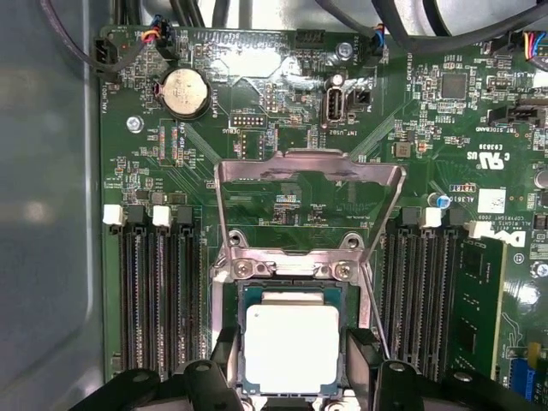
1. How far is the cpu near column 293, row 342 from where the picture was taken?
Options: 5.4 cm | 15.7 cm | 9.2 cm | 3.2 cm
15.7 cm
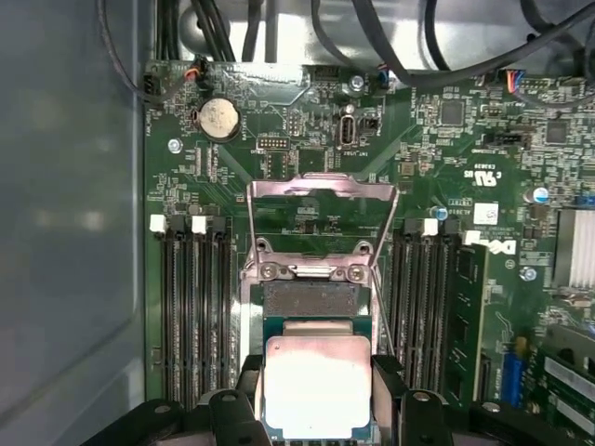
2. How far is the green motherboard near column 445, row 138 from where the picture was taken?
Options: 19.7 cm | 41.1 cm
19.7 cm
